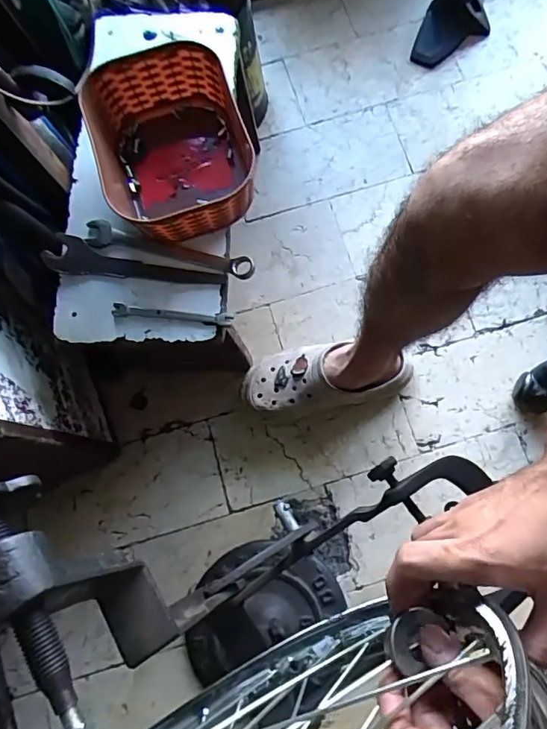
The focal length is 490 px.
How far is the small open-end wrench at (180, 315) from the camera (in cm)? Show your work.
Opposite edges: (112, 309), (233, 320)
True span parallel to the image plane ≈ 13.5 cm
Span in the image = √((233 - 112)² + (320 - 309)²) = 121 px
Depth = focal length · true span / span in the image = 490 · 13.5 / 121 = 54.7 cm
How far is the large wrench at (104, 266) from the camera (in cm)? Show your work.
Opposite edges: (58, 239), (226, 281)
True span parallel to the image plane ≈ 19.7 cm
Span in the image = √((226 - 58)² + (281 - 239)²) = 173 px
Depth = focal length · true span / span in the image = 490 · 19.7 / 173 = 55.8 cm
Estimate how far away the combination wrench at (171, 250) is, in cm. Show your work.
Opposite edges: (87, 231), (254, 267)
True span parallel to the image plane ≈ 19.6 cm
Span in the image = √((254 - 87)² + (267 - 231)²) = 171 px
Depth = focal length · true span / span in the image = 490 · 19.6 / 171 = 56.2 cm
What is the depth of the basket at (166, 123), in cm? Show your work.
Opposite edges: (144, 50), (204, 235)
True span parallel to the image plane ≈ 22.2 cm
Span in the image = √((204 - 144)² + (235 - 50)²) = 194 px
Depth = focal length · true span / span in the image = 490 · 22.2 / 194 = 56.1 cm
